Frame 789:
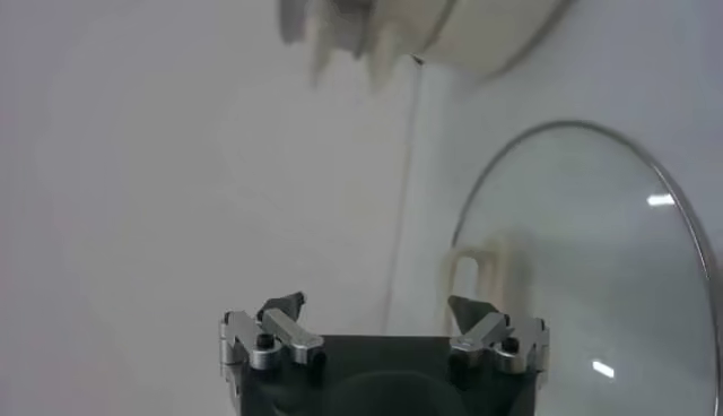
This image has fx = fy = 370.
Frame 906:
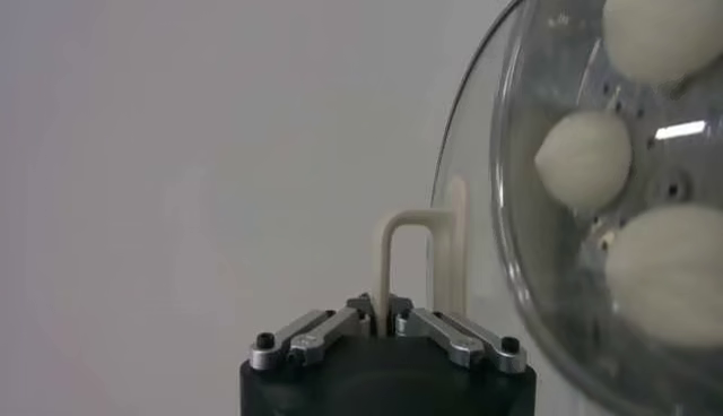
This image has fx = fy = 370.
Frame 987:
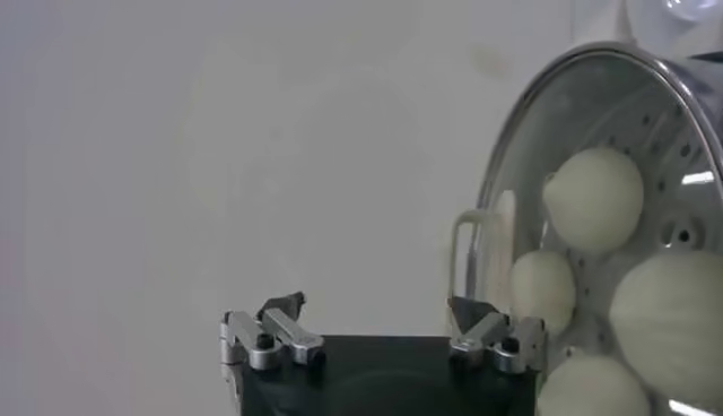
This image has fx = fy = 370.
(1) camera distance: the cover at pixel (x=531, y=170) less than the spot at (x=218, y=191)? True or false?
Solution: True.
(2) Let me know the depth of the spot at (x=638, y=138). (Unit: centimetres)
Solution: 26.4 centimetres.
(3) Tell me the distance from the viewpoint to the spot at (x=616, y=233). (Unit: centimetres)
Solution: 26.5 centimetres.
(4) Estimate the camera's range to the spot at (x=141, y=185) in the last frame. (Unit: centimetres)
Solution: 59.6 centimetres.
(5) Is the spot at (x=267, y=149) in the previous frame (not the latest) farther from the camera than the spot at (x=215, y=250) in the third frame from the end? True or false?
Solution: False.
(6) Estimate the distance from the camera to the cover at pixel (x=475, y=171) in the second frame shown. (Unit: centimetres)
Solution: 51.3 centimetres.
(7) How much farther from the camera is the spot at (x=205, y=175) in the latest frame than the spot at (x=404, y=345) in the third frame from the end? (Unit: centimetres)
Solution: 43.2 centimetres.
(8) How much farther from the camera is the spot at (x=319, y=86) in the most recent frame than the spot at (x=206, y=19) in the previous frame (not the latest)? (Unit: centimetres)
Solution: 11.2 centimetres.
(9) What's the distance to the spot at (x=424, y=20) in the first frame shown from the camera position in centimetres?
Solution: 29.3 centimetres.
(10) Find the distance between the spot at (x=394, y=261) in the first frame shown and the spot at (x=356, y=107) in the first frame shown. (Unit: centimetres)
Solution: 27.8 centimetres.
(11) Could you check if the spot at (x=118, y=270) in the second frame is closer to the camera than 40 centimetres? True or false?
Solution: False.
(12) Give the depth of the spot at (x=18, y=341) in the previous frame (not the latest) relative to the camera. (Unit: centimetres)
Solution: 51.1 centimetres.
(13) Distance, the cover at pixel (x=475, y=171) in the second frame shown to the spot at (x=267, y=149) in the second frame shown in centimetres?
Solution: 28.9 centimetres.
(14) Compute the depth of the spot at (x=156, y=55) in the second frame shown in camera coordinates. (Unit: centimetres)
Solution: 49.9 centimetres.
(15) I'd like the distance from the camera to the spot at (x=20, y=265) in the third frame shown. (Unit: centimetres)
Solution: 58.2 centimetres.
